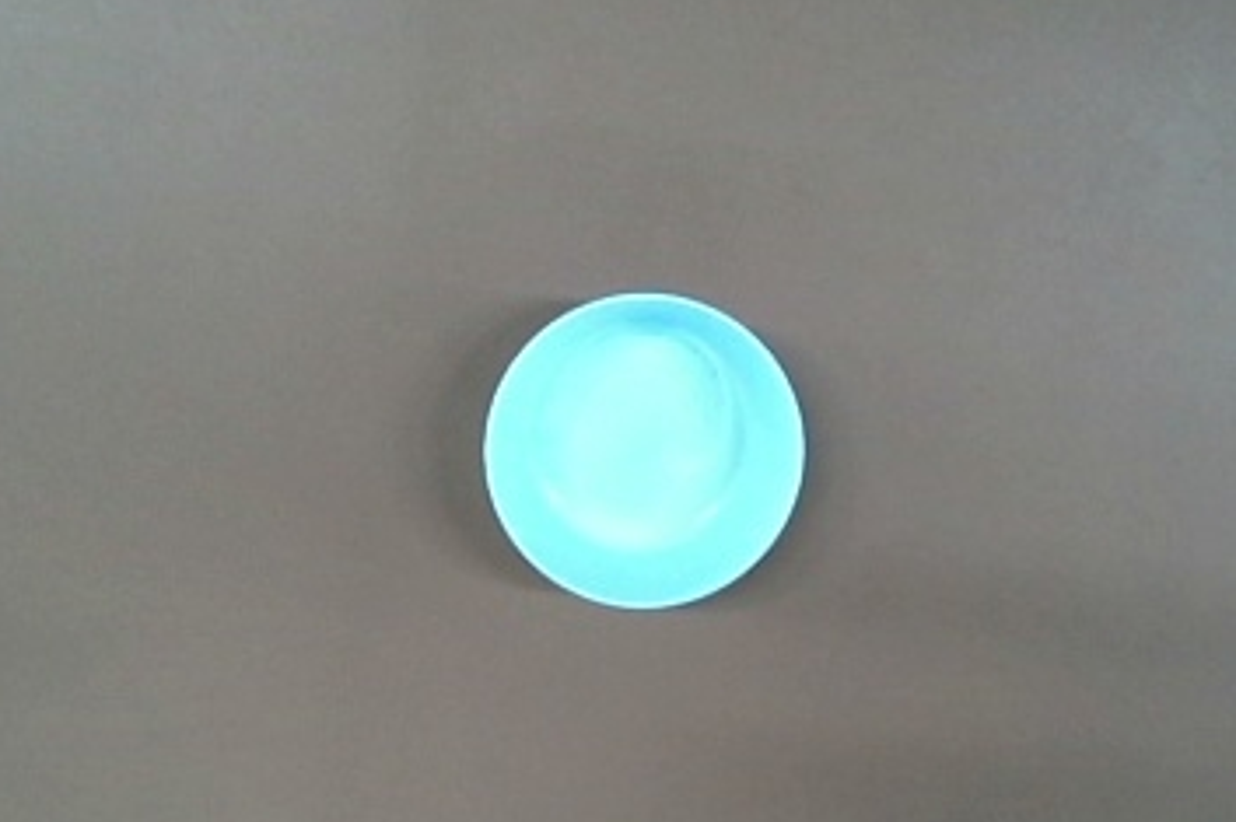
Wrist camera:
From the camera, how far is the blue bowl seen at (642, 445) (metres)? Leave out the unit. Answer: 0.549
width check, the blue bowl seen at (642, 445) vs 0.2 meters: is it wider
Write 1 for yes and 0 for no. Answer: 0
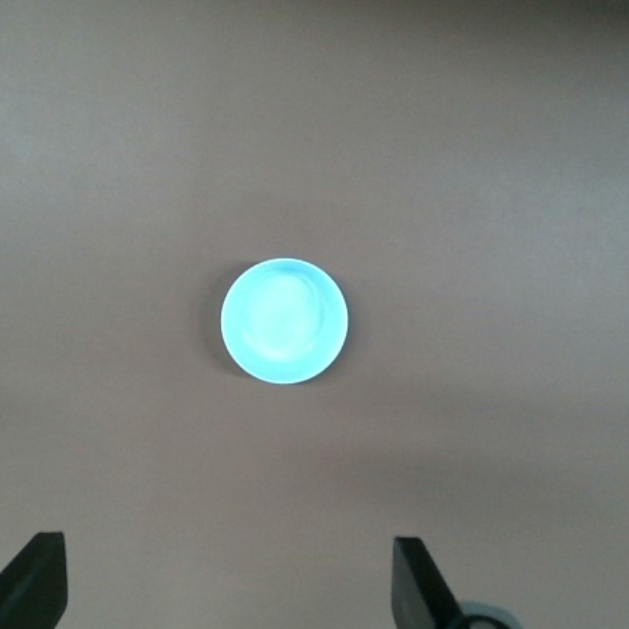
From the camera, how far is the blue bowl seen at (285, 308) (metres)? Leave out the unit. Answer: 0.564
